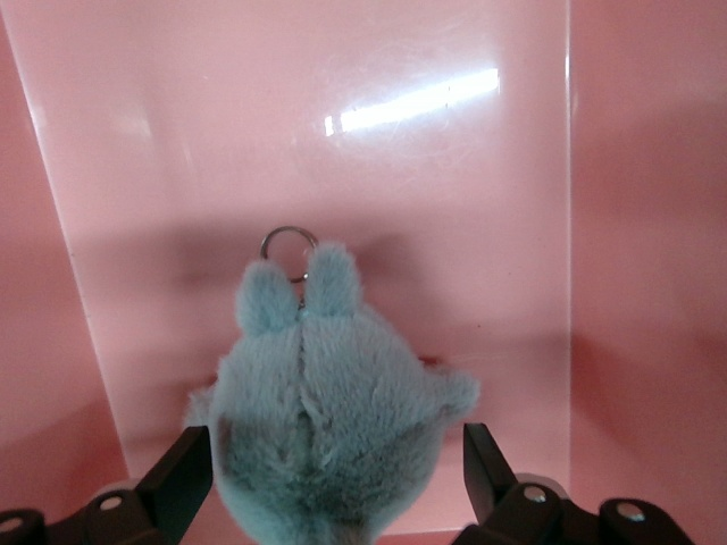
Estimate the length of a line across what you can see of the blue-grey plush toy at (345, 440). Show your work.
Actual size ≈ 8.0 cm
Edge pixels: (240, 335), (409, 505)
Apparent size = √((409 - 240)² + (505 - 335)²) = 240 px
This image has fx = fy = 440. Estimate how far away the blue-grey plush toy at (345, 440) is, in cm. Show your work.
Distance from the camera = focal length · actual size / apparent size = 440 · 8.0 / 240 = 14.7 cm
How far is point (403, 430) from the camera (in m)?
0.142
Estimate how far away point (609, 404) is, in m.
0.169
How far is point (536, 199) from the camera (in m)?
0.179
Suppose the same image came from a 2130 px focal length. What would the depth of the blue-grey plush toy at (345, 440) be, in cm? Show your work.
Distance from the camera = focal length · actual size / apparent size = 2130 · 8.0 / 240 = 71.0 cm
